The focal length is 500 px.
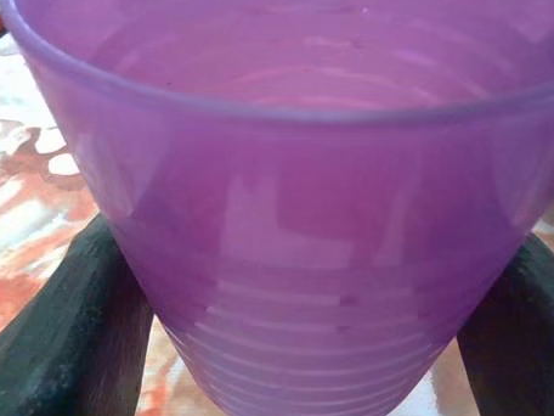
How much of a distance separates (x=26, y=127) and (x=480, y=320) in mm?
305

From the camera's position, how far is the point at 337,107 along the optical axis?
92 millimetres

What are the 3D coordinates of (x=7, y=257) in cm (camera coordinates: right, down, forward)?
(-11.9, 2.2, 21.2)

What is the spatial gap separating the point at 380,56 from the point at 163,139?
5.1cm

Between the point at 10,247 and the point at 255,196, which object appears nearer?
the point at 255,196

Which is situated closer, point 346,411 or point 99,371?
point 99,371

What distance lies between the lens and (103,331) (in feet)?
0.206

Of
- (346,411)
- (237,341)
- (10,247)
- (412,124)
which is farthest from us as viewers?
(10,247)

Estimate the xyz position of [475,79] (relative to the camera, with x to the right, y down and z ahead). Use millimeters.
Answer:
(30, -19, 74)

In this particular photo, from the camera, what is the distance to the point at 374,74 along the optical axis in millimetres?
86

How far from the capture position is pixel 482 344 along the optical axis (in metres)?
0.077

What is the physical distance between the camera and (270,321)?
6.0 centimetres

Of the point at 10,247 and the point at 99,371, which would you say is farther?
the point at 10,247

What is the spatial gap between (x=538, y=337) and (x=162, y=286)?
0.050 meters

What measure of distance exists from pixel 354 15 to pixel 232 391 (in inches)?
2.67

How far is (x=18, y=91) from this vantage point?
35.1cm

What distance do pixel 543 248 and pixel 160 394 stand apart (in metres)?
0.122

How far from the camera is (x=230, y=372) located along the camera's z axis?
0.077m

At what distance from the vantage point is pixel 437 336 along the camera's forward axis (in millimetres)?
74

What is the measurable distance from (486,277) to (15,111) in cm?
34.0

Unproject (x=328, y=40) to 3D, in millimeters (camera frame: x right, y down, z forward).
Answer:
(9, -29, 86)

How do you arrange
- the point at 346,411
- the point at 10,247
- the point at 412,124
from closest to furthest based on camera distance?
the point at 412,124, the point at 346,411, the point at 10,247

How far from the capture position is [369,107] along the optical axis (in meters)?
0.090
